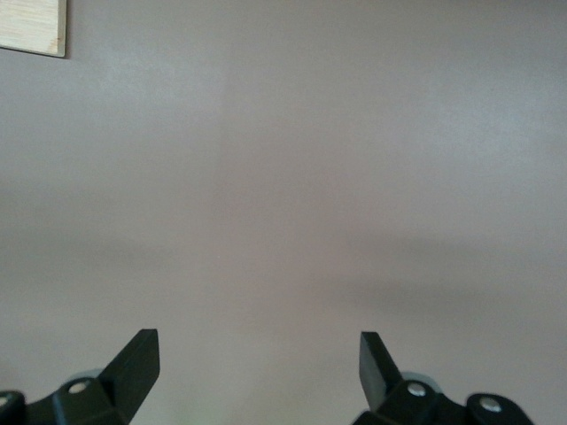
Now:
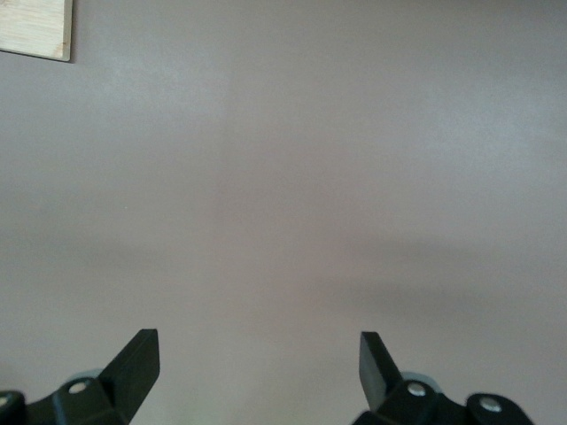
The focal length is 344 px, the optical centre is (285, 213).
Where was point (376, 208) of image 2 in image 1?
[375, 204]
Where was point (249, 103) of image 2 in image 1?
[246, 98]
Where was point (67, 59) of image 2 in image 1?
[62, 55]
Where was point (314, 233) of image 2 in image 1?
[313, 230]
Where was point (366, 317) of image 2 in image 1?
[366, 316]
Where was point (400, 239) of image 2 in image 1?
[401, 236]
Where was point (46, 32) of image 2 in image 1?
[40, 27]
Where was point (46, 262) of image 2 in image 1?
[43, 261]
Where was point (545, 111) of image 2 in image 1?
[546, 105]
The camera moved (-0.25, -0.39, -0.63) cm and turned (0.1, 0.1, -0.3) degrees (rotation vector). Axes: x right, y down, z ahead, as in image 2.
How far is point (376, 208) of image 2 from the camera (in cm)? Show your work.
Match in image 1: (375, 204)
Lens distortion: small
Corrected for the turn = (375, 204) rotated by (-0.1, -0.1, 0.3) degrees = (374, 205)
Shift in y = 205 - 208 = -3 px, too small to triangulate
Estimated depth ≈ 53.5 cm
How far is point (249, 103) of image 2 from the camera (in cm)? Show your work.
Match in image 1: (246, 98)
Lens distortion: small
Corrected for the turn = (246, 98) rotated by (-0.1, -0.1, 0.3) degrees = (246, 98)
Shift in y = 98 - 103 = -5 px, too small to triangulate
Estimated depth ≈ 50.7 cm
